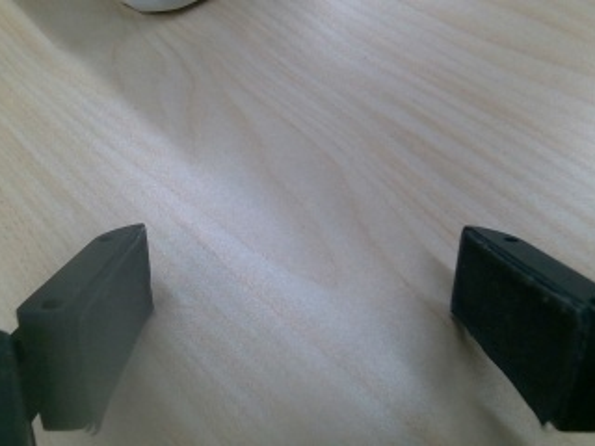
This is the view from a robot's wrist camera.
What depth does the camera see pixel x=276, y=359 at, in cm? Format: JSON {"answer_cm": 9.8}
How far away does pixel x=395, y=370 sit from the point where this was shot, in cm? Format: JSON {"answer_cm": 9.9}
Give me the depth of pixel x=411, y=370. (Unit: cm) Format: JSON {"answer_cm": 10.0}
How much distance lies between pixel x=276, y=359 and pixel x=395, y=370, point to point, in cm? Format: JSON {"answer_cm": 2.9}
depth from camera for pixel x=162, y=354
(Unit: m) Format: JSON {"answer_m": 0.096}
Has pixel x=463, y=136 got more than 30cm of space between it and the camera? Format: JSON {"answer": false}
